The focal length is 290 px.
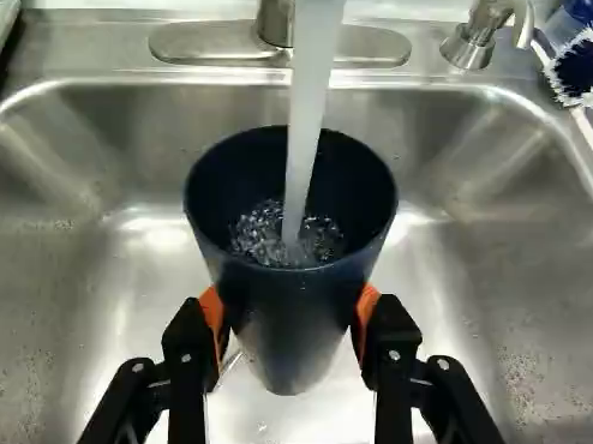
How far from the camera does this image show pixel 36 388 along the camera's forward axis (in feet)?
0.889

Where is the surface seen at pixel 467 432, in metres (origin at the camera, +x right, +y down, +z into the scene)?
(0.056, 0.070, 0.093)

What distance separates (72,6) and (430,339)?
0.587 meters

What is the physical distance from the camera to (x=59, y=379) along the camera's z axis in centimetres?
29.8

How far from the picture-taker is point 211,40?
0.933 ft

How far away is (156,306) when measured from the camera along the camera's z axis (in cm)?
37.7

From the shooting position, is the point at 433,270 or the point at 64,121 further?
the point at 433,270

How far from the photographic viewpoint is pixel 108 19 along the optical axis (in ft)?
0.972

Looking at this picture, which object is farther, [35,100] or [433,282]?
[433,282]

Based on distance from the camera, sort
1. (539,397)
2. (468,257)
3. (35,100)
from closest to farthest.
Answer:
1. (35,100)
2. (539,397)
3. (468,257)

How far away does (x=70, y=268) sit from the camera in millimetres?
331

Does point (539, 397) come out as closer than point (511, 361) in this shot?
Yes

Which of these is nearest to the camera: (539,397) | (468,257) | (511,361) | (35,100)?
(35,100)

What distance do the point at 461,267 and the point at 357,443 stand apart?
0.268 m

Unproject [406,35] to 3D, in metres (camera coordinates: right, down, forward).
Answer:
(0.121, -0.205, 0.325)

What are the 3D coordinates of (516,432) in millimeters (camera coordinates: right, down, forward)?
(247, 237, 313)

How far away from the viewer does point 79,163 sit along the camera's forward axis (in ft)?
1.032

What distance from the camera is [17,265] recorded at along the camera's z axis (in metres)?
0.261

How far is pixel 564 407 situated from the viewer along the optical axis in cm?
26.7

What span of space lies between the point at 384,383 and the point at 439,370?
0.082ft

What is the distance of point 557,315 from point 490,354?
0.339 feet

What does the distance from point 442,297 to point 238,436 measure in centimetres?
32.5

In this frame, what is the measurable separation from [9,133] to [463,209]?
0.522 metres
